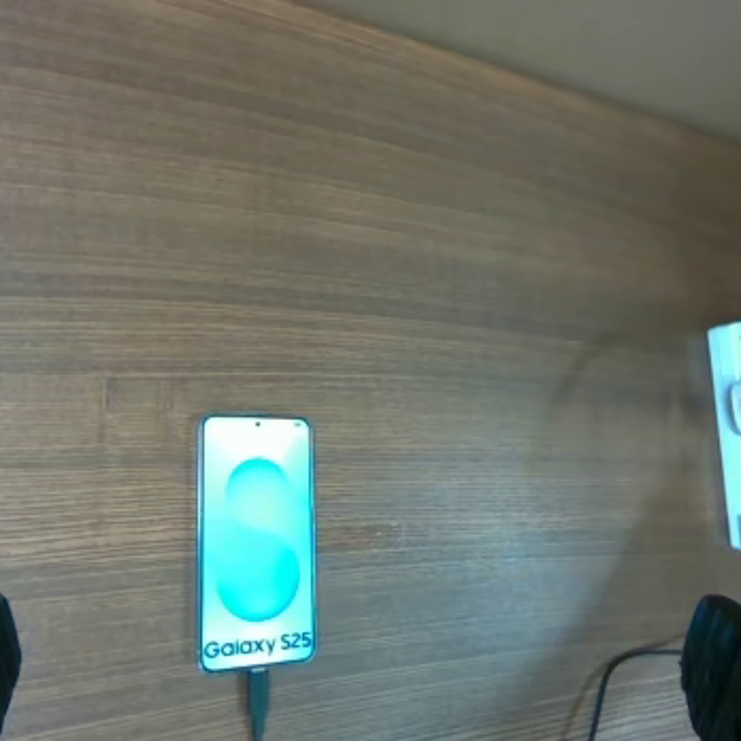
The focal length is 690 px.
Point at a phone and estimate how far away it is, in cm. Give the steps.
Position in the image: (258, 535)
Opposite edges: (253, 415), (259, 664)
Apparent span = sqrt((259 - 253)^2 + (664 - 415)^2) = 249 px
Actual span ≈ 14.4 cm
Distance from the camera = focal length * actual span / apparent span = 690 * 14.4 / 249 = 39.9 cm
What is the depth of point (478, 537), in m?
0.485
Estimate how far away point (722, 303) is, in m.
0.658
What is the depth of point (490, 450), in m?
0.503
